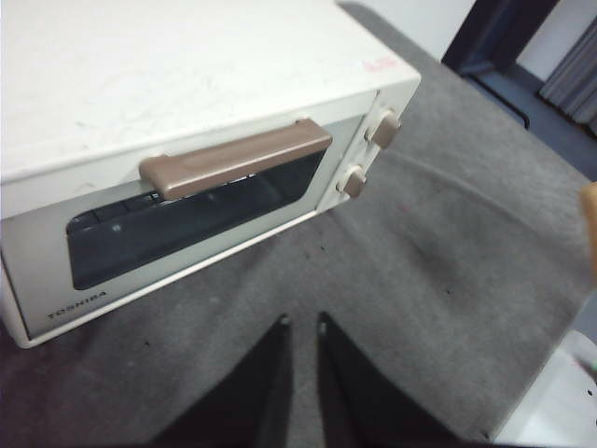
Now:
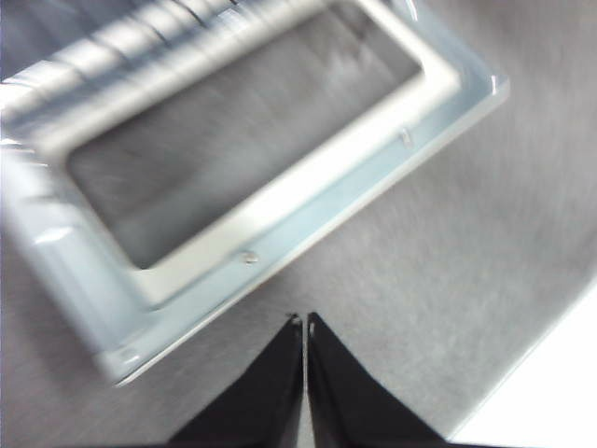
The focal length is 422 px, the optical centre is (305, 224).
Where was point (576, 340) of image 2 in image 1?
out of view
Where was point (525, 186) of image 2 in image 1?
[428, 381]
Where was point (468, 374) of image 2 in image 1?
out of view
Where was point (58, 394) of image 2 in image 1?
out of view
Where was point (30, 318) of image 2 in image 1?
out of view
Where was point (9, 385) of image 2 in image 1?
out of view
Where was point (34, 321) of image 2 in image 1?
out of view
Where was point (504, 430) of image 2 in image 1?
out of view
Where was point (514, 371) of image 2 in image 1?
out of view
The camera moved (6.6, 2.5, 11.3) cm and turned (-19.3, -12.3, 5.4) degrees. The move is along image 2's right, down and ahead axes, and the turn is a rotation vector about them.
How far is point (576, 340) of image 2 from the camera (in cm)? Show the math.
Match in image 1: out of view, so can't triangulate
Estimated depth ≈ 27.4 cm
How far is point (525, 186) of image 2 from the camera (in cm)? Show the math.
Match in image 1: (428, 381)
Lens distortion: small
With the camera's turn undone = (428, 381) rotated by (19.3, 12.3, -5.4) degrees = (532, 222)
Shift in y = 222 − 186 = 36 px
Pixels from centre = 222 − 224 = -2 px
Depth = (focal length × move down − pixels from centre × move ahead) ÷ shift = (422 × 2.5 − (-2) × 11.3) ÷ 36 = (1055 − (-22.6)) ÷ 36 = 1077.6 ÷ 36 = 29.9 cm
